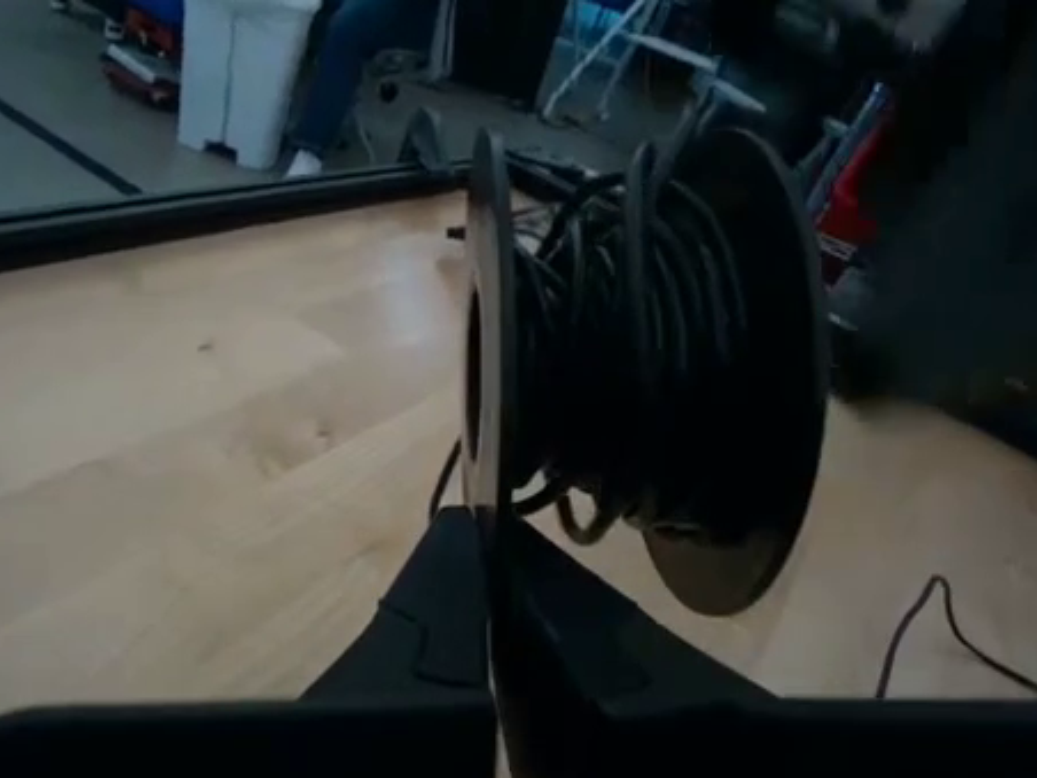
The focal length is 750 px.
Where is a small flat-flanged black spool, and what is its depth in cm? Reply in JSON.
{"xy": [721, 558], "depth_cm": 10.9}
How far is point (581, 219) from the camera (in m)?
0.116
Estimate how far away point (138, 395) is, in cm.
28.9
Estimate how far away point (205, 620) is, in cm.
21.7
